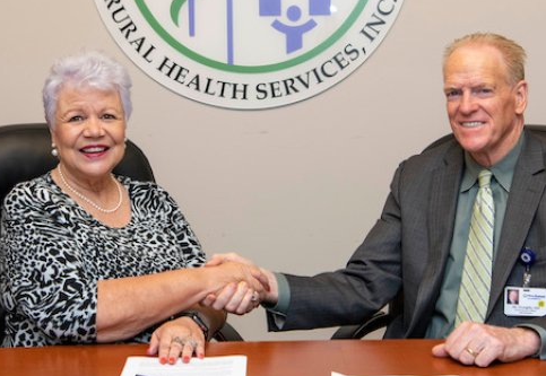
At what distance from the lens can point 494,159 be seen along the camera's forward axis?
247 centimetres

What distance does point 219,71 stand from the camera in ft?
11.0

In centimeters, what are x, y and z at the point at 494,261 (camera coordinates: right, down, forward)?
(63, 21, 234)

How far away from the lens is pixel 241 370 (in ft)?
6.05

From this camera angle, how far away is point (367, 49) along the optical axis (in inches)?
131

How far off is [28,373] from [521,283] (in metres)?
1.35

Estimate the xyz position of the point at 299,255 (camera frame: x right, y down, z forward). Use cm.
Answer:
(11, 29, 351)

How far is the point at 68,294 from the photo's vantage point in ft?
6.99

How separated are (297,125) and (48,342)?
150cm

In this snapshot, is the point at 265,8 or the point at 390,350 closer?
the point at 390,350

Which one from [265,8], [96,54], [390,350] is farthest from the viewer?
[265,8]

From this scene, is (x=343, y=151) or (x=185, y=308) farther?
(x=343, y=151)

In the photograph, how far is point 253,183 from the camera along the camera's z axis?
3.45m

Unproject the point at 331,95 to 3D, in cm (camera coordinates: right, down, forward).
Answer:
(24, -38, 336)

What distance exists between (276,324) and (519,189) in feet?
2.69

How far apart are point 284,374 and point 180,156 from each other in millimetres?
1750

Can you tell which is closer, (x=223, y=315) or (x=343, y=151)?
(x=223, y=315)

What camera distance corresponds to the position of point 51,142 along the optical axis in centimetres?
266

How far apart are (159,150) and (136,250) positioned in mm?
1080

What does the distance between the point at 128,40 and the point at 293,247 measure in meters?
1.10

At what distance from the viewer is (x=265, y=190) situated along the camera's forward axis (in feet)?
11.3

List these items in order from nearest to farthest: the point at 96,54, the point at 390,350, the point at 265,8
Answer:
the point at 390,350
the point at 96,54
the point at 265,8

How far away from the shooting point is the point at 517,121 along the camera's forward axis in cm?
247
